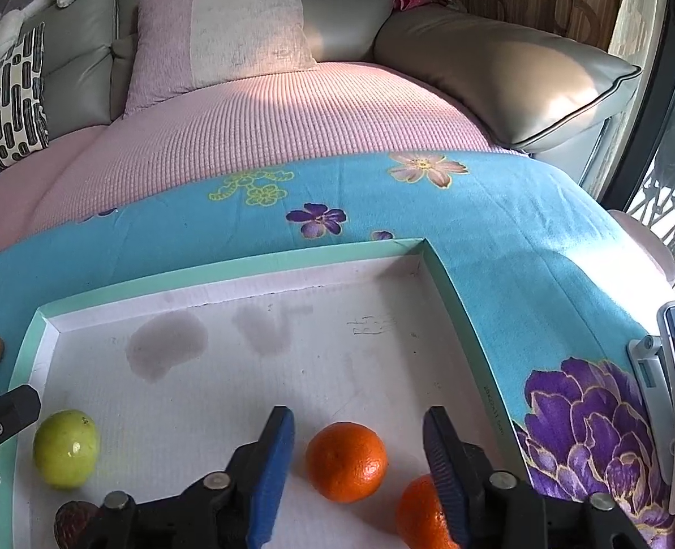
Measured from the camera, point [448, 179] is 32.4cm away.
From where the picture was taken, point [305, 290] is about 22.7cm away.
From where the picture was taken, point [425, 177] is about 32.4cm away.
In terms of distance to the camera, between point [95, 479] and point [531, 171] the larger belongs to point [531, 171].
Between point [425, 509] and point [338, 150], the more distant from the lens is point [338, 150].
